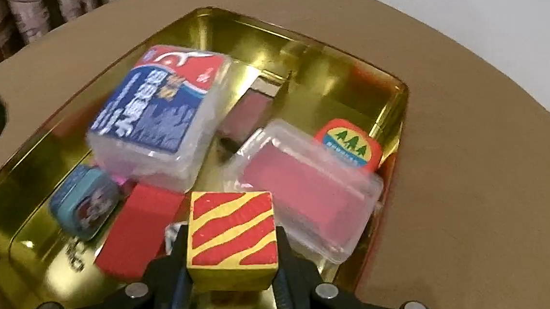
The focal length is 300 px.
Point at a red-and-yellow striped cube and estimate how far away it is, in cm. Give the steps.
Position in the image: (230, 236)
Endpoints: (187, 242), (276, 241)
Span in pixels = sqrt((276 - 187)^2 + (242 - 241)^2) = 89 px
Physical span: about 3.2 cm
Depth = focal length * physical span / span in pixels = 300 * 3.2 / 89 = 10.8 cm
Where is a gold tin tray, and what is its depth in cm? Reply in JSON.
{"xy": [343, 62], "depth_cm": 20.1}
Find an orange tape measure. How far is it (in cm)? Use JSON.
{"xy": [350, 147], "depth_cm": 16.6}
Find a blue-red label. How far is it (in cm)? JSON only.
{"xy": [158, 115], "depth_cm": 14.2}
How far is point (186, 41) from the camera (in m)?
0.225
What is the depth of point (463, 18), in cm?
29.7
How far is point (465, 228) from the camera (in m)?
0.161
